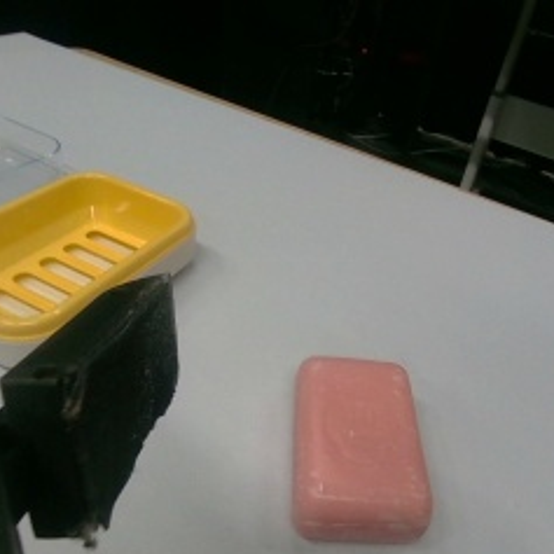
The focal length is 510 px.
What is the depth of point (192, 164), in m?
0.427
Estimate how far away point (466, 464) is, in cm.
23.9
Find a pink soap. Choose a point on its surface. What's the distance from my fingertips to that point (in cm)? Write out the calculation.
Where the fingertips would meet: at (366, 309), depth: about 11.2 cm
Pink soap: at (361, 464), depth: about 19.6 cm
Ahead = object depth - fingertip depth = 19.6 - 11.2 = 8.4 cm
Right of the fingertips: about 0.5 cm
Down from the fingertips: about 6.5 cm
Straight-line distance = sqrt(ahead^2 + right^2 + down^2) = sqrt(8.4^2 + 0.5^2 + 6.5^2) = 10.6 cm
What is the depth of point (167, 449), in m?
0.222
